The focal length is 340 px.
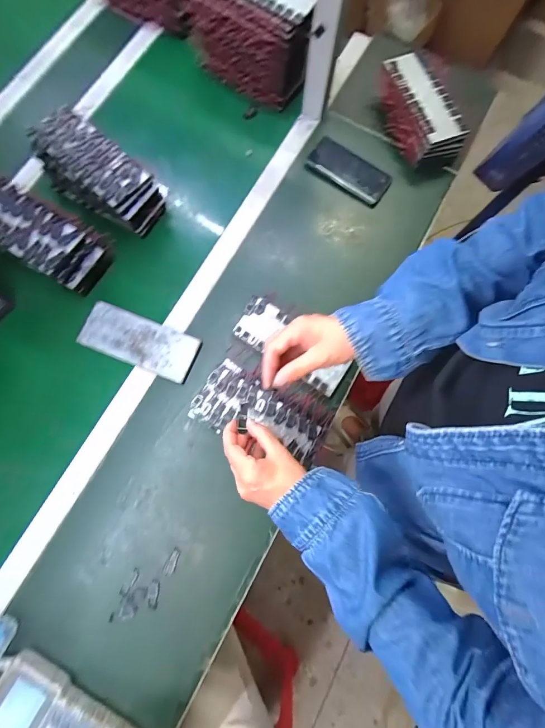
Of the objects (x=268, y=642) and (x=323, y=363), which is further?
(x=268, y=642)

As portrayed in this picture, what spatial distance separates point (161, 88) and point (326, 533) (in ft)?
2.595

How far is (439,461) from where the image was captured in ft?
0.846

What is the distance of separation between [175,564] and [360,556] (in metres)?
0.303

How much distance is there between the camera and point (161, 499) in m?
0.538

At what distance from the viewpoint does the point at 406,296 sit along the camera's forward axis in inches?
14.32

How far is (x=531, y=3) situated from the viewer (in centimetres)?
146.0

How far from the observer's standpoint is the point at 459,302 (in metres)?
0.353

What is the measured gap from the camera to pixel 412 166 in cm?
67.0

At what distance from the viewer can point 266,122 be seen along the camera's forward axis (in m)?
0.704

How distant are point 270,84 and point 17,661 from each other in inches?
40.06

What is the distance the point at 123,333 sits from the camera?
591 millimetres

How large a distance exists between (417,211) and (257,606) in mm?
1221

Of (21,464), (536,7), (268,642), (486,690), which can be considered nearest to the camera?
(486,690)

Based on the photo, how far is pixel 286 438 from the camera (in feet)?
1.721

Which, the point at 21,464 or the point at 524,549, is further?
the point at 21,464

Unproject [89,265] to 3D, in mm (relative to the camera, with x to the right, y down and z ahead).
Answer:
(-299, -160, 559)

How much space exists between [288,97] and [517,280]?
1.927ft

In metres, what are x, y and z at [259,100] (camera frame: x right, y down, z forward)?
(-0.026, -0.522, 0.682)

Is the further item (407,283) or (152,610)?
(152,610)

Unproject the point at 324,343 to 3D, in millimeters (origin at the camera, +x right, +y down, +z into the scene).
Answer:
(56, -23, 371)

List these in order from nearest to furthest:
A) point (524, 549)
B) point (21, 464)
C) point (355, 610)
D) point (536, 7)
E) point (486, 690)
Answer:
1. point (524, 549)
2. point (486, 690)
3. point (355, 610)
4. point (21, 464)
5. point (536, 7)

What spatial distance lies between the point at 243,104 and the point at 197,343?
49.4 centimetres
